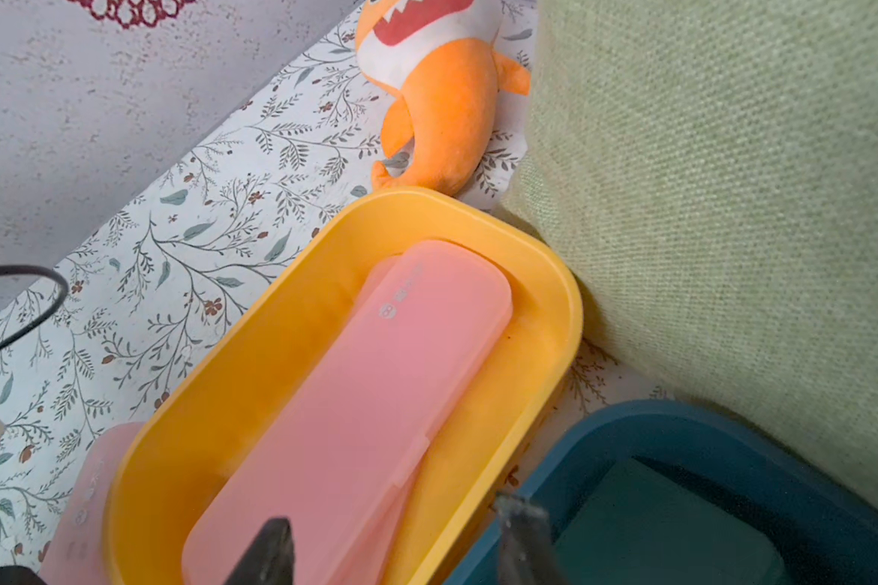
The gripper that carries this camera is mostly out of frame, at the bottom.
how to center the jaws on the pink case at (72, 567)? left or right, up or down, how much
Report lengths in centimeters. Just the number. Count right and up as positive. -19.4, -19.8
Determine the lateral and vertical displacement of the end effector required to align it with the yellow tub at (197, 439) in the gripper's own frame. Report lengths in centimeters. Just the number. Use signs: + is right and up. -11.5, -12.7
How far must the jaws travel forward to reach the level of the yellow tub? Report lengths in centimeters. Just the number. 15.5
